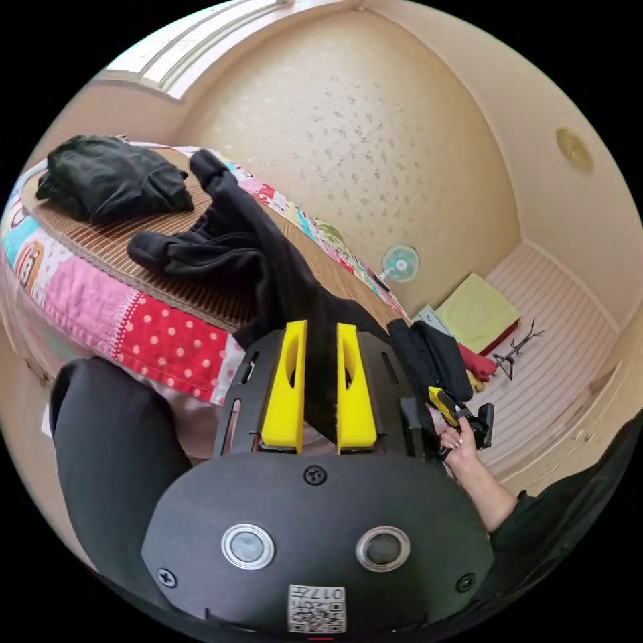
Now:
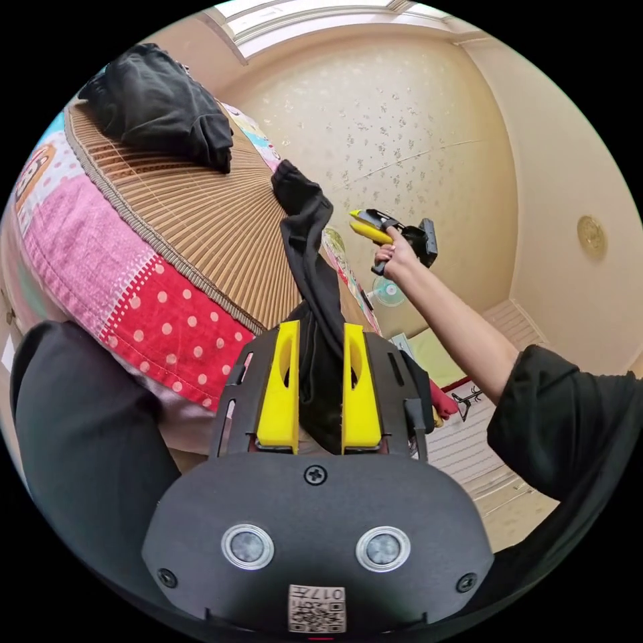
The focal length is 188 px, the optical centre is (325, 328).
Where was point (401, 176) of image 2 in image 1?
[372, 151]
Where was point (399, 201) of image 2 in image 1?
[379, 175]
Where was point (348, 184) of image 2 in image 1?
[324, 176]
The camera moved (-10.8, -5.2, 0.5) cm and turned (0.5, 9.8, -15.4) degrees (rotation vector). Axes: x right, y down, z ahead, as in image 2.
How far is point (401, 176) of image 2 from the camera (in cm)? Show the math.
Same point in image 1: (372, 151)
Lens distortion: too large to triangulate
Estimated depth ≈ 168.3 cm
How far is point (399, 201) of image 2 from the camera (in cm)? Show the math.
Same point in image 1: (379, 175)
Lens distortion: too large to triangulate
Estimated depth ≈ 192.4 cm
